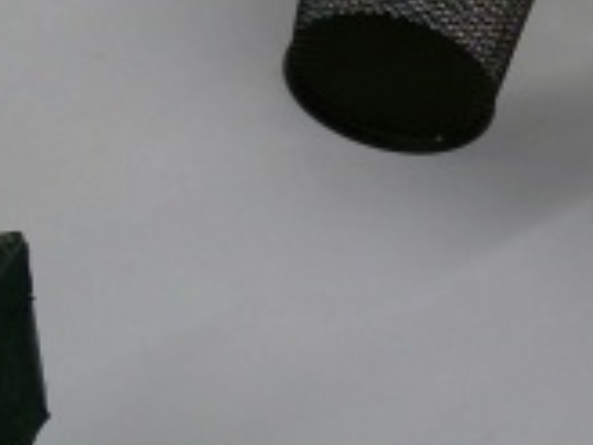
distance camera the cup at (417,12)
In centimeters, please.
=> The camera is 24.5 centimeters from the cup at (417,12).
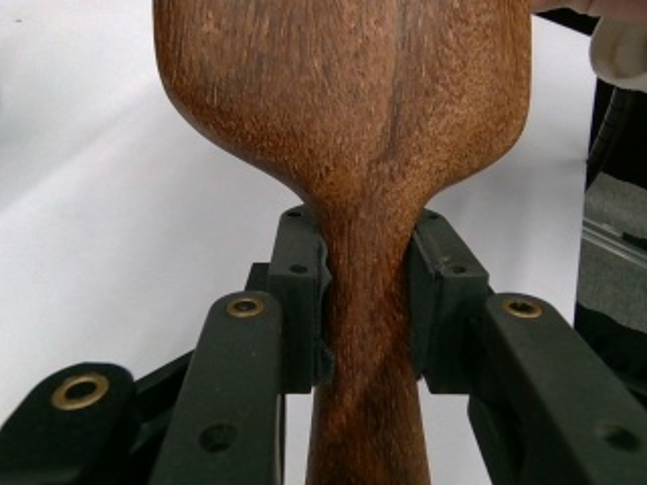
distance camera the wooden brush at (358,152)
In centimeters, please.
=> The camera is 9.5 centimeters from the wooden brush at (358,152).
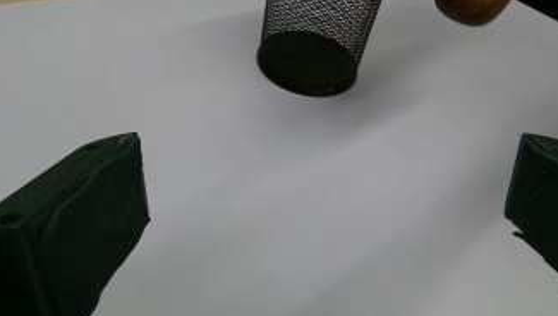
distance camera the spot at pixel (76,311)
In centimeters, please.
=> The camera is 6.7 centimeters from the spot at pixel (76,311).
